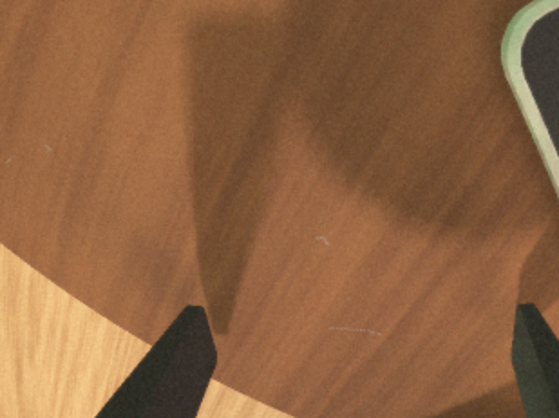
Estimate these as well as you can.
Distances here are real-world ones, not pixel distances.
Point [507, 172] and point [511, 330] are 3.9 cm apart.
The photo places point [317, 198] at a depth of 10.0 cm.
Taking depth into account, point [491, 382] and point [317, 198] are 6.4 cm apart.
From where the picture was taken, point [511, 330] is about 10.5 cm away.
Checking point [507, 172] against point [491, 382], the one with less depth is point [507, 172].
